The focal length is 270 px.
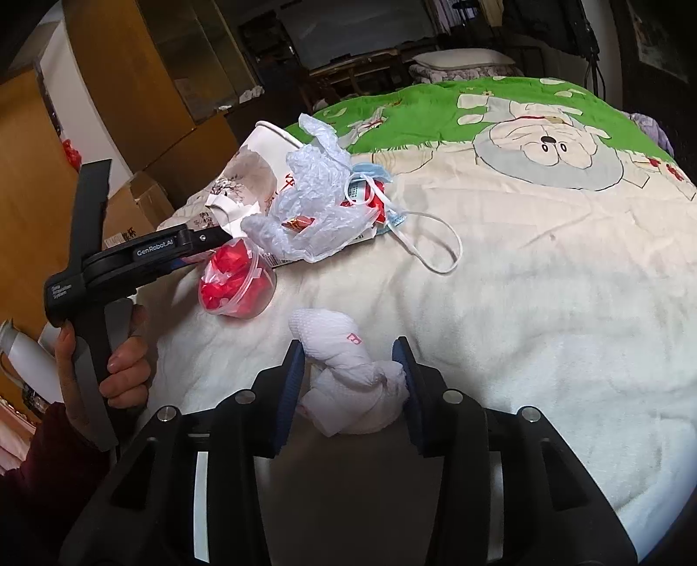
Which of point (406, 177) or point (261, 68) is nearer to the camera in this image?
point (406, 177)

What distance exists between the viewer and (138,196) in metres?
0.718

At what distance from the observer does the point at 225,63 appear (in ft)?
3.570

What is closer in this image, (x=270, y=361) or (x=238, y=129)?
(x=270, y=361)

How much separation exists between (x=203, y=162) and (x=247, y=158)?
0.923 m

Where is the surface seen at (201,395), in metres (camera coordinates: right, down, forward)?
(-0.093, 0.074, 0.138)

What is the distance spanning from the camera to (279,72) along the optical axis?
9.373 feet

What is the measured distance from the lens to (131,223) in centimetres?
74.3

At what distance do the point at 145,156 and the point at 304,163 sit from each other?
1.149 meters

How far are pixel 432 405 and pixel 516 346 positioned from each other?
0.174 feet

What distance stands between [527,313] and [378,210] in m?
0.102

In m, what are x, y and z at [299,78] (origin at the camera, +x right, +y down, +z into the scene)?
(-0.341, -1.344, 1.415)

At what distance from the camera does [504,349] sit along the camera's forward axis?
98 mm

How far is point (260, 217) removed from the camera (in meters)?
0.155

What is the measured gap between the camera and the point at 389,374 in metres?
0.093

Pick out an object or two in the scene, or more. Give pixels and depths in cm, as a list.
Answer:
- white wad (349, 379): 9.4 cm

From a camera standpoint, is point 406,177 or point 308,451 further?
point 406,177

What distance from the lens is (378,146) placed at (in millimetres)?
291
